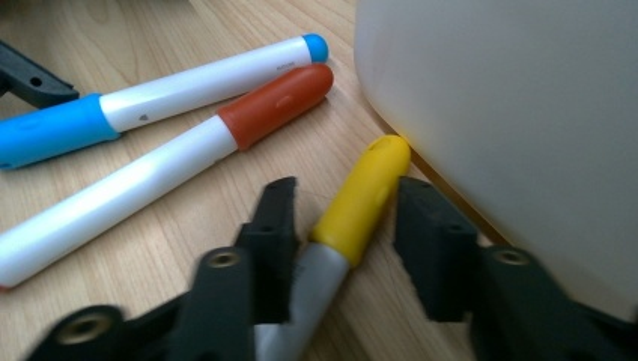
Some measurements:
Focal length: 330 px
Operator: open gripper how much for the red cap at <267, 109>?
Robot: 0.6 in
